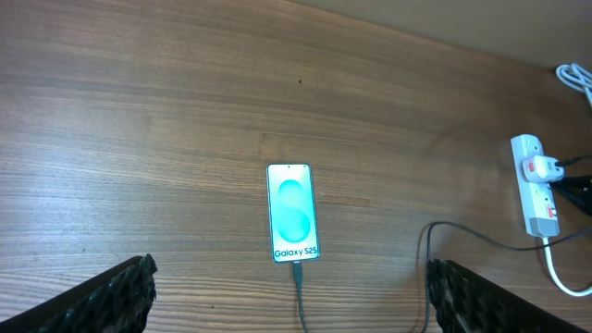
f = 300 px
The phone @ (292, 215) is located 35.7cm from the end effector's fingertips.
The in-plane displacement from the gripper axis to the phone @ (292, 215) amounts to 0.6cm to the left and 19.1cm down.
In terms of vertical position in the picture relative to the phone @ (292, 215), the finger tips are further down.
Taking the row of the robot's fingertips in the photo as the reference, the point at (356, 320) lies below it.
